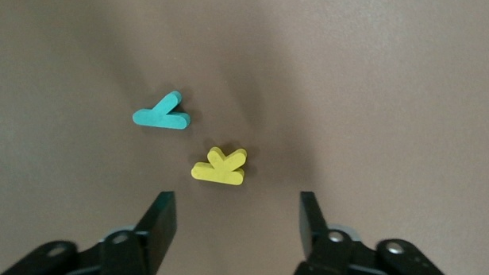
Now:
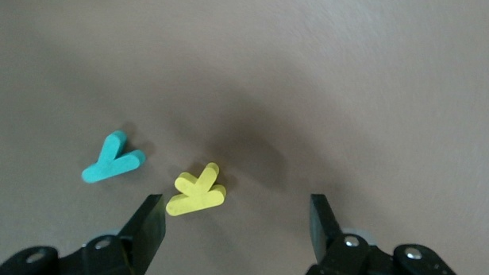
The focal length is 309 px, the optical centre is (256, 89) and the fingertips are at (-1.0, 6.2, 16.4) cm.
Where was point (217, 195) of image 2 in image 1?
[237, 177]
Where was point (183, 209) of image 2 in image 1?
[205, 176]
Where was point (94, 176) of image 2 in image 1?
[144, 120]
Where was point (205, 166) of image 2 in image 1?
[235, 149]
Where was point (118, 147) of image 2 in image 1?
[174, 106]
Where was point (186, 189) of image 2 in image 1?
[214, 162]
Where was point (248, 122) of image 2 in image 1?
[282, 127]
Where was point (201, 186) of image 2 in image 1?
[228, 164]
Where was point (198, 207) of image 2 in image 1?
[218, 180]
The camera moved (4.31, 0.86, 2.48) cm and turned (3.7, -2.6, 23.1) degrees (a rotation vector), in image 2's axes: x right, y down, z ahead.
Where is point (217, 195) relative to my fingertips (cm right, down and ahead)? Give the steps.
Match in image 1: (237, 177)
Lens distortion: small
Corrected for the turn = (237, 177) rotated by (-3.7, 2.6, -23.1) degrees = (291, 196)
Shift in x = 291 - 217 = 74 px
Pixels from centre = 291 - 256 = 35 px
Depth = (focal length * move right - pixels from centre * move ahead) / shift = (309 * 4.31 - 35 * 2.48) / 74 = (1331.79 - 86.8) / 74 = 1244.99 / 74 = 16.8 cm
Right of the camera = (x - centre x) * depth / focal length = (217 - 256) * 16.8 / 309 = -2.1 cm
Down from the camera = (y - centre y) * depth / focal length = (195 - 89) * 16.8 / 309 = 5.8 cm
From the fingertips = (right, down, depth) - fingertips = (-2.1, 5.8, 16.8) - (-1.0, 6.2, 16.4) = (-1.1, -0.4, 0.4) cm
Between the fingers? yes
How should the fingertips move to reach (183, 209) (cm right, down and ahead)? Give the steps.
Match in image 1: (205, 176)
Lens distortion: small
Corrected for the turn = (205, 176) rotated by (-3.7, 2.6, -23.1) degrees = (261, 208)
Shift in x = 261 - 183 = 78 px
Pixels from centre = 261 - 256 = 5 px
Depth = (focal length * move right - pixels from centre * move ahead) / shift = (309 * 4.31 - 5 * 2.48) / 78 = (1331.79 - 12.4) / 78 = 1319.39 / 78 = 16.9 cm
Right of the camera = (x - centre x) * depth / focal length = (183 - 256) * 16.9 / 309 = -4.0 cm
Down from the camera = (y - centre y) * depth / focal length = (209 - 89) * 16.9 / 309 = 6.6 cm
From the fingertips = (right, down, depth) - fingertips = (-4.0, 6.6, 16.9) - (-1.0, 6.2, 16.4) = (-3.0, 0.4, 0.5) cm
Between the fingers? maybe
